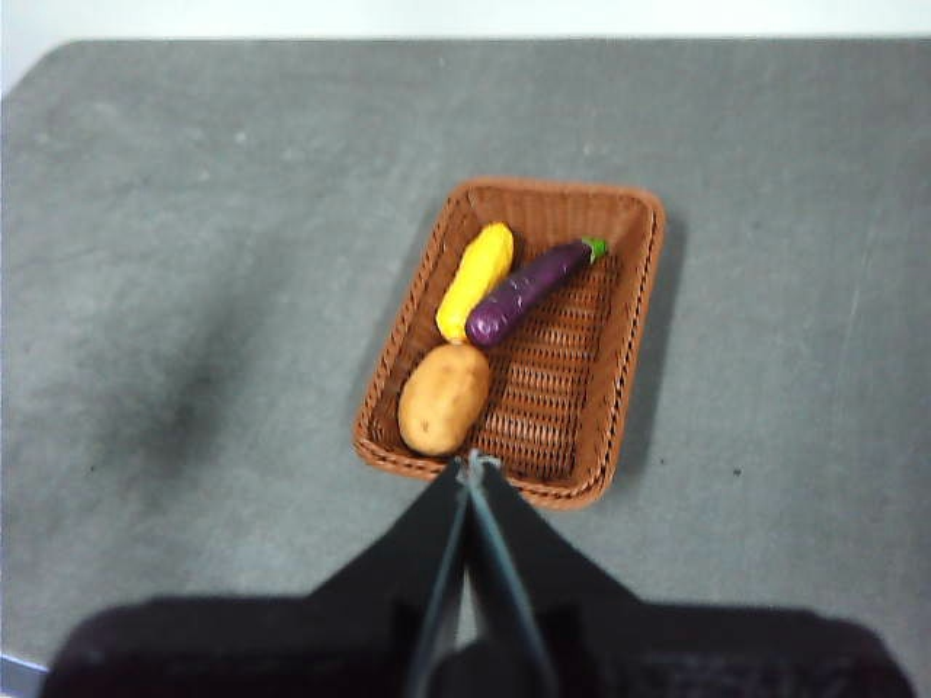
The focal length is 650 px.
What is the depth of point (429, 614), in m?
0.080
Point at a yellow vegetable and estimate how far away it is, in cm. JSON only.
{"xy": [483, 265], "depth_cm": 53.8}
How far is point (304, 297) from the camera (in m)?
0.618
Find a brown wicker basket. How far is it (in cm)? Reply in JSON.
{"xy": [550, 420], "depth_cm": 50.6}
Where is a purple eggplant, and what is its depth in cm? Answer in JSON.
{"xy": [496, 316], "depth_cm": 48.7}
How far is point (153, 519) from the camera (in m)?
0.529
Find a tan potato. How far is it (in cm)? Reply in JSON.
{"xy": [444, 396], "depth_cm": 46.8}
